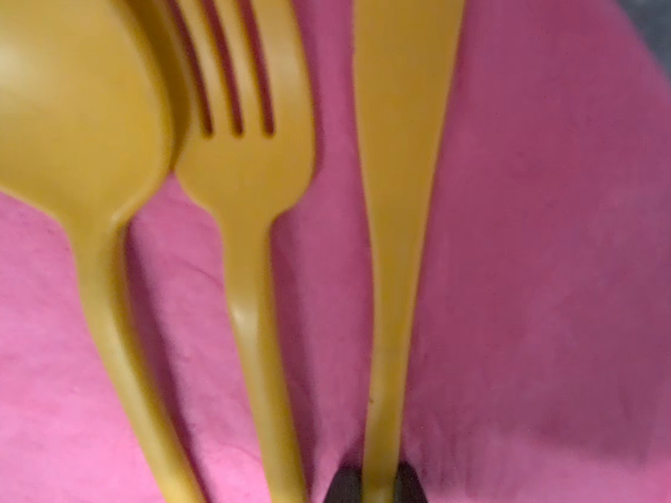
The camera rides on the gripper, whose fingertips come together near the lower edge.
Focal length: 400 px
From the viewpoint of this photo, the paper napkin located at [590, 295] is 3 inches away.
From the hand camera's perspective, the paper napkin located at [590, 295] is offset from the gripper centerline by 2 inches up.
